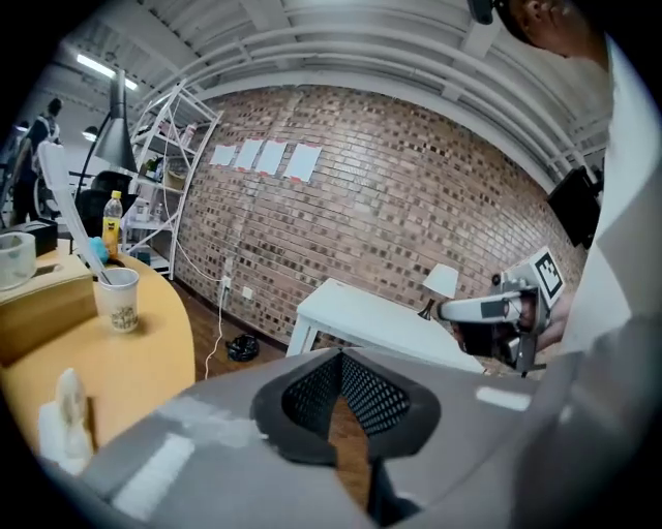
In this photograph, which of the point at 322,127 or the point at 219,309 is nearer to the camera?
the point at 322,127

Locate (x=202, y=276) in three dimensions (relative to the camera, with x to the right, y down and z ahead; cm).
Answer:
(-133.3, 6.5, 127.9)

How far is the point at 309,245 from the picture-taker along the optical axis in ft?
3.600

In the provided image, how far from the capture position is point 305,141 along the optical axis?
1019 mm

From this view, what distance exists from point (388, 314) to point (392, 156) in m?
1.083

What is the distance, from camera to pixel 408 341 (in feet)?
1.725

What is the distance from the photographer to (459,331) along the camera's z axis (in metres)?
0.167

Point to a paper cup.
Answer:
(116, 299)

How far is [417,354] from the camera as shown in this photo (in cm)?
47.1

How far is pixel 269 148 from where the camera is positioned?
1.059m

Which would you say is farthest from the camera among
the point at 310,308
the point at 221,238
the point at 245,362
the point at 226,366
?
the point at 221,238

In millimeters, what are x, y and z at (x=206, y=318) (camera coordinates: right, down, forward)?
(-1183, 448, 1152)

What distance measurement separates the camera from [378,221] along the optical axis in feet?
3.337

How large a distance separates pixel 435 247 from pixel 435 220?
0.624ft

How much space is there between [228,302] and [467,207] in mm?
2131

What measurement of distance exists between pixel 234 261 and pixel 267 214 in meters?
0.505

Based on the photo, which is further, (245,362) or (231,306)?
(231,306)

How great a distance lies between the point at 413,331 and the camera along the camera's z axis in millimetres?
641
